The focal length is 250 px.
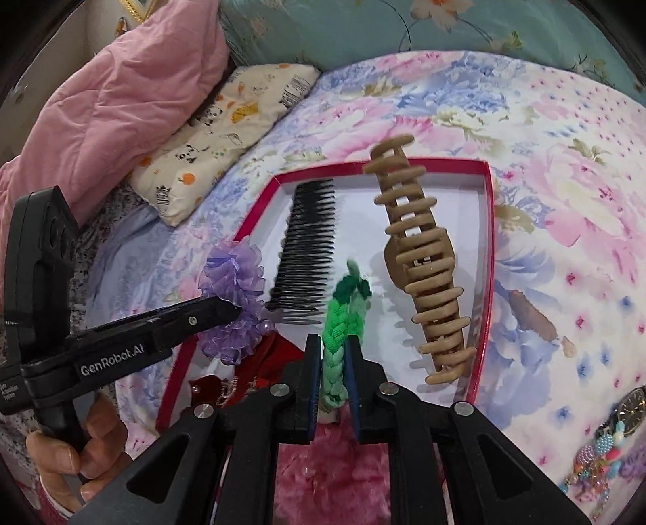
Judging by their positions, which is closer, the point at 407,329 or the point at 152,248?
the point at 407,329

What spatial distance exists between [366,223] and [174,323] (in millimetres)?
154

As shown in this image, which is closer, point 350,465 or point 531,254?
point 350,465

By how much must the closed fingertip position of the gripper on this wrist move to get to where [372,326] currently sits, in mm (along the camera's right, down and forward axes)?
(27, -6, 23)

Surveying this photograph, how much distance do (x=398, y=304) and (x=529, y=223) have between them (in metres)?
0.11

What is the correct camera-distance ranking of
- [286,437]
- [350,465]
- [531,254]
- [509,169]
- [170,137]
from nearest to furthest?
[286,437] → [350,465] → [531,254] → [509,169] → [170,137]

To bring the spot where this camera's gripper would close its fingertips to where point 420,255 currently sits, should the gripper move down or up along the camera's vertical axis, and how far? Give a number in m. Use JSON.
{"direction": "up", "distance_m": 0.047}

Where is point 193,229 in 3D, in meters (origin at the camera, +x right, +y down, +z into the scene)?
(-0.210, -0.075, 0.342)

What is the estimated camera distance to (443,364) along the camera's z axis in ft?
0.35

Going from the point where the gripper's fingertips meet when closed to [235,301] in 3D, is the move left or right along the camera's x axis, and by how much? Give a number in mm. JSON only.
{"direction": "left", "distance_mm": 61}

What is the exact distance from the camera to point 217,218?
313 mm

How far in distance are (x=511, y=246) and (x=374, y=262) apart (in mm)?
99

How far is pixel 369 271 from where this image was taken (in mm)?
173

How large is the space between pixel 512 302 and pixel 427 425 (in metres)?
0.10

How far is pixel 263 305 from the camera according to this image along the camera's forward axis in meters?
0.17

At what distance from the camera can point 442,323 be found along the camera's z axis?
10.9 centimetres

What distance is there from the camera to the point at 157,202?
1.187 feet

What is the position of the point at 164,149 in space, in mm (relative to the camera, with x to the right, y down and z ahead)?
(-336, -263, 381)

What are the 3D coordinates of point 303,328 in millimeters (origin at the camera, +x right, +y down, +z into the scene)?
(-17, 36, 172)

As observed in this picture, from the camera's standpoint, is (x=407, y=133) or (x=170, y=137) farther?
(x=170, y=137)

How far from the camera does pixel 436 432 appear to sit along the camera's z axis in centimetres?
6.3

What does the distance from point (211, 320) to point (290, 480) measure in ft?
0.33

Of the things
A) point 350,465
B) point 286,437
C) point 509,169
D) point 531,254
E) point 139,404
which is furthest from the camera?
point 139,404

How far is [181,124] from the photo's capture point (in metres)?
0.39

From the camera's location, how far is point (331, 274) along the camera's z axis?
0.603 feet

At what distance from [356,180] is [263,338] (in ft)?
0.51

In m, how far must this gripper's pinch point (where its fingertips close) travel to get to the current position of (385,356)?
0.04
